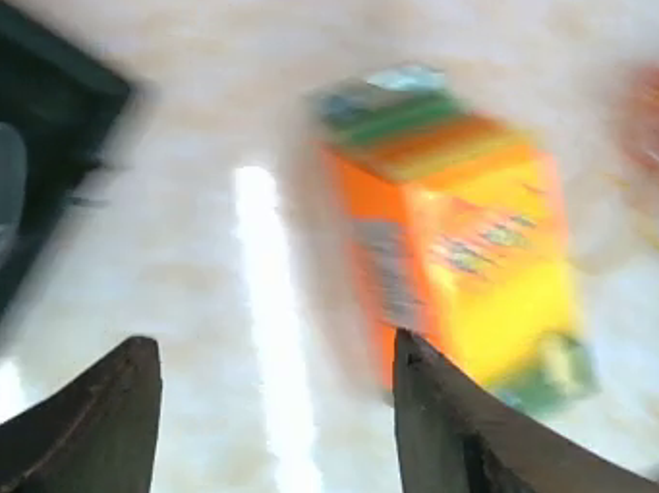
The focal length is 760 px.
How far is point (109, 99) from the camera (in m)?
0.243
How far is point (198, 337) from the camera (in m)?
0.342
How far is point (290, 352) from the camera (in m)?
0.360
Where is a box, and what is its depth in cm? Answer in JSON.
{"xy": [449, 194], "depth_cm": 30.7}
